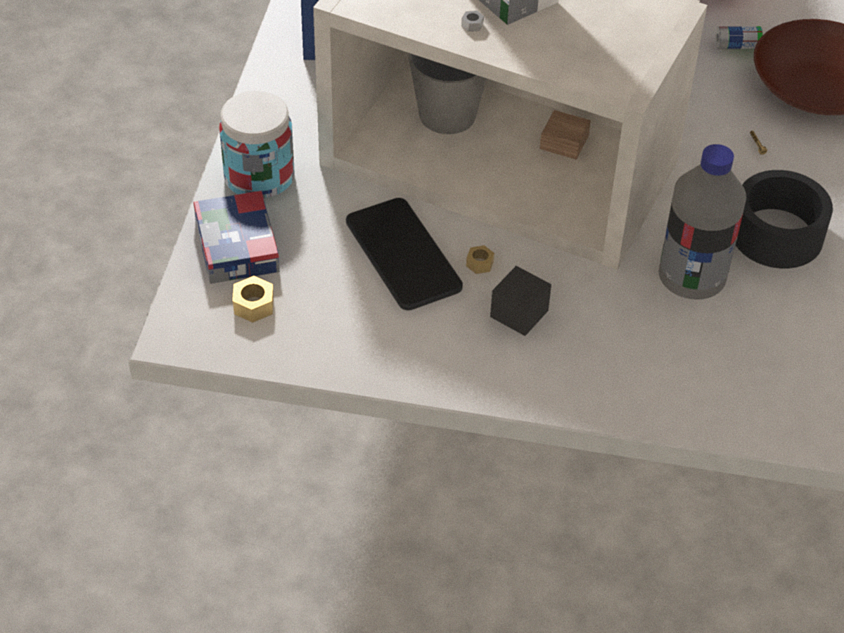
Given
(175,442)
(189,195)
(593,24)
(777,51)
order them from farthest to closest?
(189,195) > (175,442) > (777,51) > (593,24)

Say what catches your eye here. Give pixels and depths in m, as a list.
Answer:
- box (236, 237): 1.656 m

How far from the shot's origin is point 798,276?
1.676 m

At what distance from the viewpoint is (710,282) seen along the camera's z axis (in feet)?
5.361

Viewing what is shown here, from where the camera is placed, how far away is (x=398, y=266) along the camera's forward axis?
166.2 cm

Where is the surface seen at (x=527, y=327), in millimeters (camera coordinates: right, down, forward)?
(104, 11, 1606)

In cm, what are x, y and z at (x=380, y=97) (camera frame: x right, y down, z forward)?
(-4.7, -24.4, 181.7)

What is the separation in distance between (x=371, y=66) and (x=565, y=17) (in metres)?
0.250

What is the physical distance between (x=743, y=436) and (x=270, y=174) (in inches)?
21.88

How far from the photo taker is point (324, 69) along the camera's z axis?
166.4 cm

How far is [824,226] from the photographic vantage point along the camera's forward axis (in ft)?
5.434

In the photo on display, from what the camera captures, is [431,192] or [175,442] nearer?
[431,192]

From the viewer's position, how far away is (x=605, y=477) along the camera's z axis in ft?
8.145

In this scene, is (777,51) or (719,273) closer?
(719,273)

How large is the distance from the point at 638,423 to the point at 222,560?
3.265 feet

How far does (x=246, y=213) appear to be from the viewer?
167.8cm

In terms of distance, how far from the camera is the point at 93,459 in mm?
2485

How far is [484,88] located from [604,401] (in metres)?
0.443
